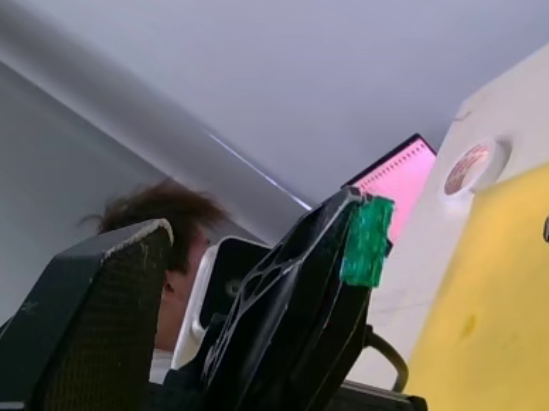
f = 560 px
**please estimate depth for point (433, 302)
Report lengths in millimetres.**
542 mm, roughly.

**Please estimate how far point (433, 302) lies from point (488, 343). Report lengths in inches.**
Close to 5.1 in.

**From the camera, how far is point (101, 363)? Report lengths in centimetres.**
About 7.3 cm from the camera.

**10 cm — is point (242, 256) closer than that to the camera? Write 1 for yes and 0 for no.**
0

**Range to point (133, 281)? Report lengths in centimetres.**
Point (133, 281) sits about 8.7 cm away.

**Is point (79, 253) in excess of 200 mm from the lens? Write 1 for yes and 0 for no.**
0

